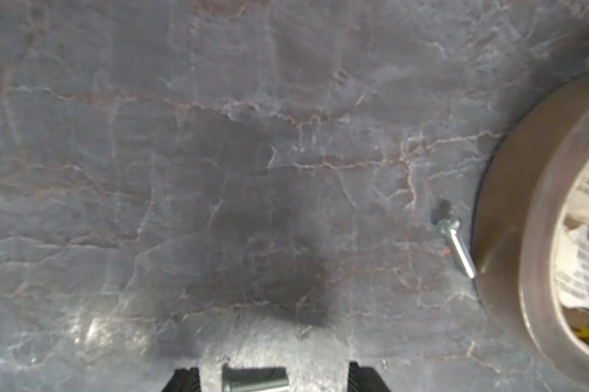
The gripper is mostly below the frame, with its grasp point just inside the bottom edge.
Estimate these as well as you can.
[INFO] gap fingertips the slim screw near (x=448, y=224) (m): 0.074
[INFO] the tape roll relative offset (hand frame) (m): right: 0.080, up: 0.059, forward: 0.028
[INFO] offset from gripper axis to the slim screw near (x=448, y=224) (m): right: 0.058, up: 0.035
